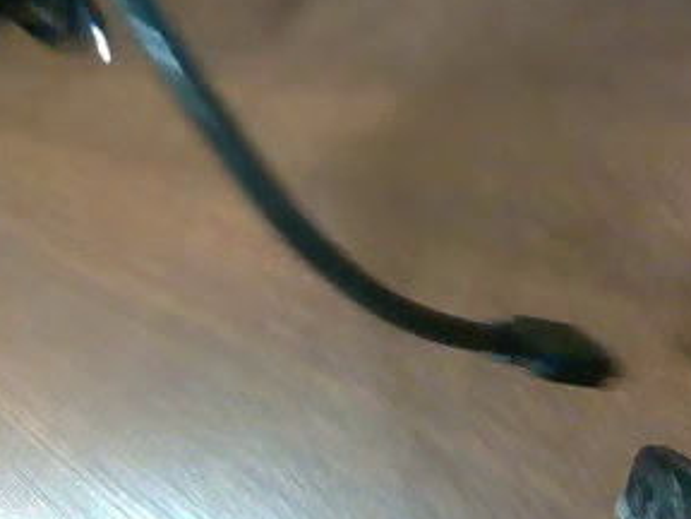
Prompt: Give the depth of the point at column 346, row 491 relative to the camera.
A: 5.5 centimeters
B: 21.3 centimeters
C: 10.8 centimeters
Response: B: 21.3 centimeters

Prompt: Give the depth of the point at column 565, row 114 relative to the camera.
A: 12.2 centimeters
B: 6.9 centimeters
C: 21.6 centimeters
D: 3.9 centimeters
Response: C: 21.6 centimeters

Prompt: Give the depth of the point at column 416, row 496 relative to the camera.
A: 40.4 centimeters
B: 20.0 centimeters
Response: B: 20.0 centimeters

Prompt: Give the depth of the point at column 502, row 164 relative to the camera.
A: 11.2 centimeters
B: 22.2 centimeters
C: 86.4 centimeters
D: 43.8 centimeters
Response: B: 22.2 centimeters

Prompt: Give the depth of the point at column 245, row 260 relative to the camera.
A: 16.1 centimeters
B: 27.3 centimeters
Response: B: 27.3 centimeters

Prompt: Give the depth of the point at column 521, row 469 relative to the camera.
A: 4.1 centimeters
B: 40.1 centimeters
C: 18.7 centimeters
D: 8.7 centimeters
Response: C: 18.7 centimeters

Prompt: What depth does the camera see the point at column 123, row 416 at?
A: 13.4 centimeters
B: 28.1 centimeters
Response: B: 28.1 centimeters

